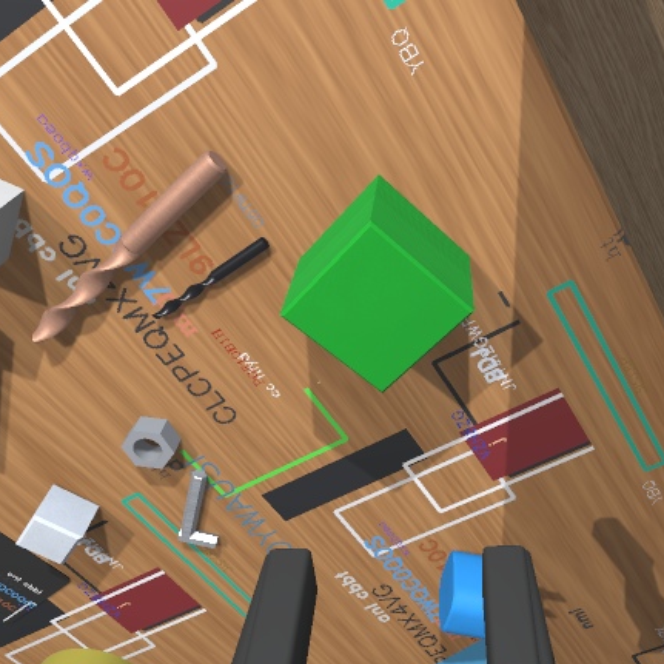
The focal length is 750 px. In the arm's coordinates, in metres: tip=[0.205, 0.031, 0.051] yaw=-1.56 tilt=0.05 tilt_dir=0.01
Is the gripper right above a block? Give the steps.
Block: pixel (381, 287)
Going straight down, the gripper lands at: (411, 315)
Gap right in the image ≈ -0.010 m
Gap up in the image ≈ 0.010 m
Image right, in the arm's axes = (cos(yaw), sin(yaw)) = (cos(-1.56), sin(-1.56)) = (0.011, -1.000)
Image up, in the arm's axes = (-sin(yaw), cos(yaw)) = (1.000, 0.011)
Move = gap right × image right + gap up × image up = -0.010 × (0.011, -1.000) + 0.010 × (1.000, 0.011) = (0.010, 0.010) m
Target = tip + move = (0.205, 0.031) + (0.010, 0.010) = (0.215, 0.041) m
Length of the move = √(0.010² + 0.010²) = 0.014 m
Lined up (within 0.02 m)? 0.014 < 0.02, so yes
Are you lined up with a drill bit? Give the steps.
Drill bit: pixel (216, 276)
Going straight down, the gripper lands at: (411, 315)
Gap right in the image ≈ -0.074 m
Gap up in the image ≈ -0.004 m
Image right, in the arm's axes = (cos(yaw), sin(yaw)) = (cos(-1.56), sin(-1.56)) = (0.011, -1.000)
Image up, in the arm's axes = (-sin(yaw), cos(yaw)) = (1.000, 0.011)
Move = gap right × image right + gap up × image up = -0.074 × (0.011, -1.000) + (-0.004) × (1.000, 0.011) = (-0.005, 0.074) m
Target = tip + move = (0.205, 0.031) + (-0.005, 0.074) = (0.200, 0.105) m
Length of the move = √((-0.005)² + 0.074²) = 0.074 m
Lined up (within 0.02 m)? 0.074 ≥ 0.02, so no
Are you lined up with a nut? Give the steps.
Nut: pixel (151, 452)
Going straight down, the gripper lands at: (411, 315)
Gap right in the image ≈ -0.117 m
Gap up in the image ≈ -0.088 m
Image right, in the arm's axes = (cos(yaw), sin(yaw)) = (cos(-1.56), sin(-1.56)) = (0.011, -1.000)
Image up, in the arm's axes = (-sin(yaw), cos(yaw)) = (1.000, 0.011)
Move = gap right × image right + gap up × image up = -0.117 × (0.011, -1.000) + (-0.088) × (1.000, 0.011) = (-0.089, 0.116) m
Target = tip + move = (0.205, 0.031) + (-0.089, 0.116) = (0.116, 0.147) m
Length of the move = √((-0.089)² + 0.116²) = 0.146 m
Lined up (within 0.02 m)? 0.146 ≥ 0.02, so no
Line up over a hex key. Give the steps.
Hex key: pixel (193, 513)
Going straight down, the gripper lands at: (411, 315)
Gap right in the image ≈ -0.105 m
Gap up in the image ≈ -0.123 m
Image right, in the arm's axes = (cos(yaw), sin(yaw)) = (cos(-1.56), sin(-1.56)) = (0.011, -1.000)
Image up, in the arm's axes = (-sin(yaw), cos(yaw)) = (1.000, 0.011)
Move = gap right × image right + gap up × image up = -0.105 × (0.011, -1.000) + (-0.123) × (1.000, 0.011) = (-0.124, 0.104) m
Target = tip + move = (0.205, 0.031) + (-0.124, 0.104) = (0.081, 0.135) m
Length of the move = √((-0.124)² + 0.104²) = 0.162 m
Lined up to begin with (within 0.02 m)? 0.162 ≥ 0.02, so no
